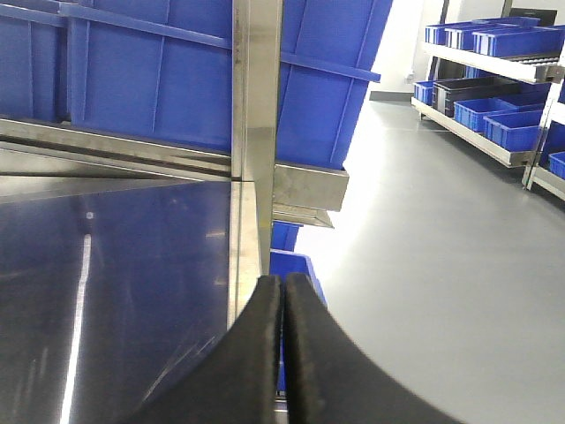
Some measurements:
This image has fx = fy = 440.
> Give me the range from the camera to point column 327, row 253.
By my estimate, point column 327, row 253 is 2.00 metres from the camera.
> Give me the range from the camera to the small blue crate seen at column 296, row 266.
By my estimate, the small blue crate seen at column 296, row 266 is 1.24 metres from the camera.
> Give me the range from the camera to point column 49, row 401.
By my estimate, point column 49, row 401 is 0.28 metres from the camera.
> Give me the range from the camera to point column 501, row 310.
By my estimate, point column 501, row 310 is 1.69 metres from the camera.
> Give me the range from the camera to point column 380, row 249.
By my estimate, point column 380, row 249 is 2.07 metres from the camera.
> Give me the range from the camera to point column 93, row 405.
By my estimate, point column 93, row 405 is 0.28 metres from the camera.
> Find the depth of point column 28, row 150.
The estimated depth of point column 28, row 150 from the camera is 0.63 metres.
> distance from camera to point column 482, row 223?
The camera depth at point column 482, row 223 is 2.39 metres.
